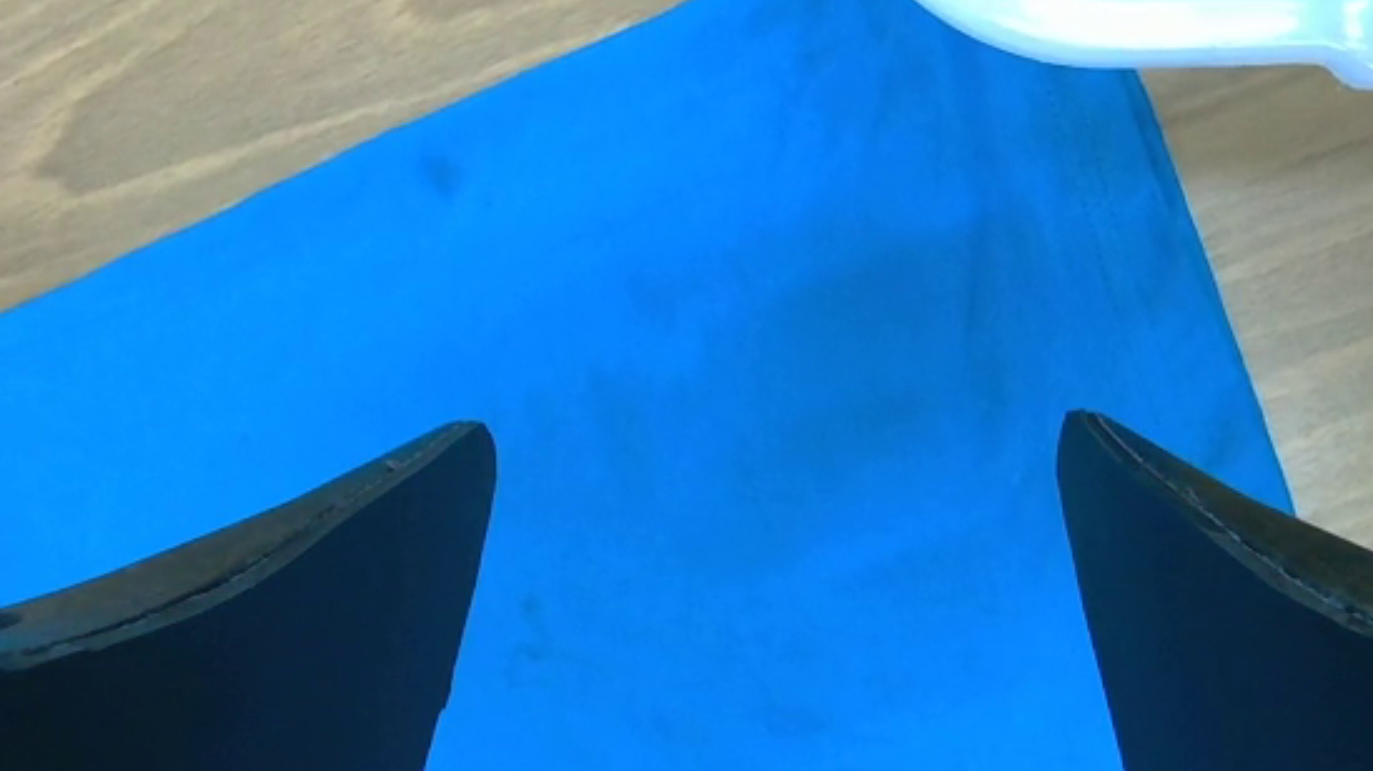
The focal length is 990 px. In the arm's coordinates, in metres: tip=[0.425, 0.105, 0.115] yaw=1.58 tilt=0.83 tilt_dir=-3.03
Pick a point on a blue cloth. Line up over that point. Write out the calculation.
Blue cloth: at (777, 269)
Spot straight below the gripper: (827, 380)
Error right in the picture: about -0.011 m
Error up in the picture: about 0.026 m
Picture right, in the arm's axes = (cos(yaw), sin(yaw)) = (cos(1.58), sin(1.58)) = (-0.009, 1.000)
Picture up, in the arm's axes = (-sin(yaw), cos(yaw)) = (-1.000, -0.009)
Move = error right * picture right + error up * picture up = -0.011 * (-0.009, 1.000) + 0.026 * (-1.000, -0.009) = (-0.026, -0.011) m
New position = tip + move = (0.425, 0.105) + (-0.026, -0.011) = (0.399, 0.094) m
Distance to move = sqrt((-0.026)^2 + (-0.011)^2) = 0.028 m
Lined up to begin with (within 0.02 m)? 0.028 >= 0.02, so no
